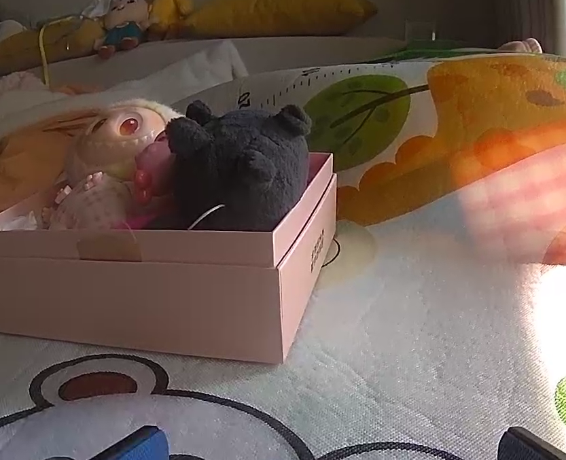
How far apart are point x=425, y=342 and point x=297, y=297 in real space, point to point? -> 7.3 cm
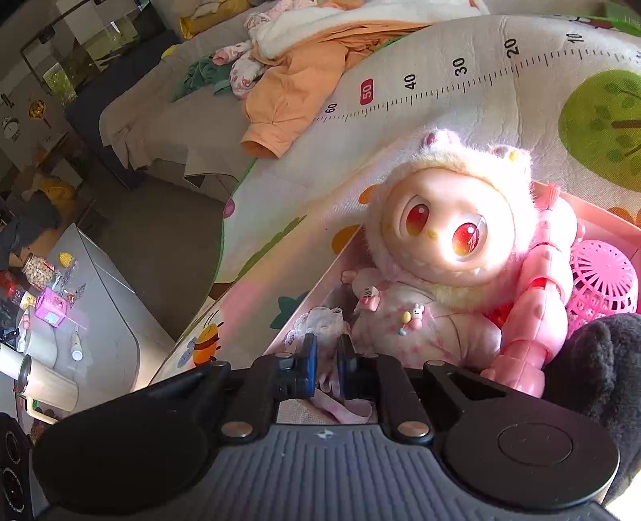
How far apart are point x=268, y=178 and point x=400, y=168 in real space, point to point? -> 48.6 cm
